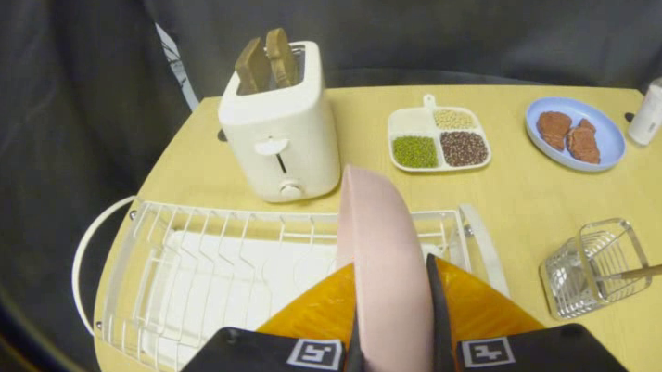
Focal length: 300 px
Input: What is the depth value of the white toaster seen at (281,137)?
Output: 32.6 cm.
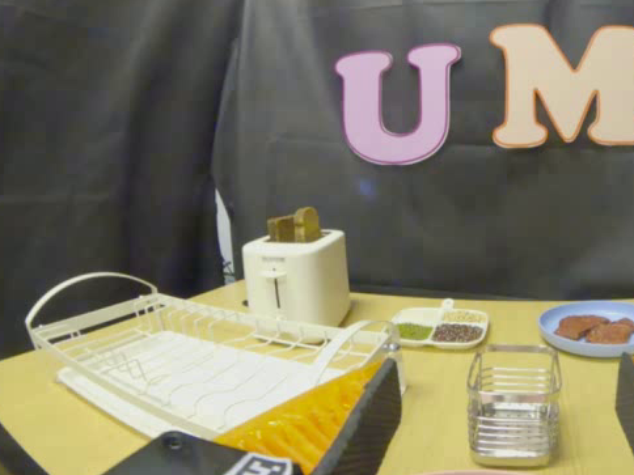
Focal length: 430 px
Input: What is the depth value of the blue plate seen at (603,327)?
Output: 52.8 cm.
